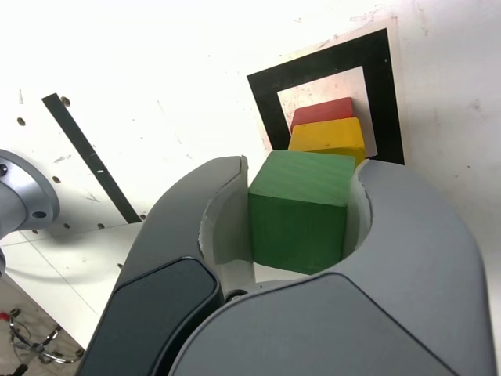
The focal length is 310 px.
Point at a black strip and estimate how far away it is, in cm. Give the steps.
Pixel: (52, 102)
Opposite edges: (48, 96), (133, 222)
Size in the image = √((133 − 48)² + (222 − 96)²) = 152 px
True size ≈ 14.9 cm
Distance = focal length × true size / size in the image = 310 × 14.9 / 152 = 30.4 cm
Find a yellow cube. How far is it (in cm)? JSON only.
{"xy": [333, 136], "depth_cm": 17.2}
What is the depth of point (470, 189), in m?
0.239
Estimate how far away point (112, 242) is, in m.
0.370
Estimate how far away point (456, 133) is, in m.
0.218
